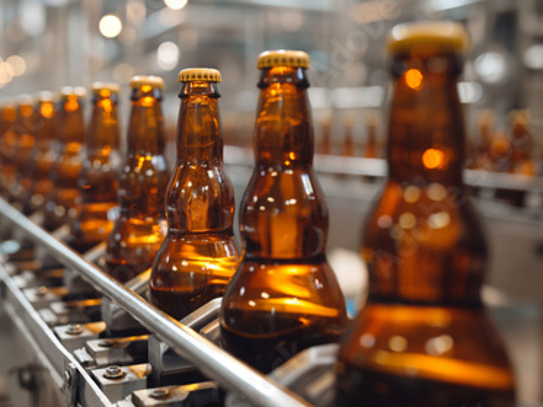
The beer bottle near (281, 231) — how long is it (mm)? 180 millimetres
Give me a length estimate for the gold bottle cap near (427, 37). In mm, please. 34 millimetres
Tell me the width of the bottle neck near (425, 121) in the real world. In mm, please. 31 millimetres
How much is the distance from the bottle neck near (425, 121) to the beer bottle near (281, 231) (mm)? 149 millimetres
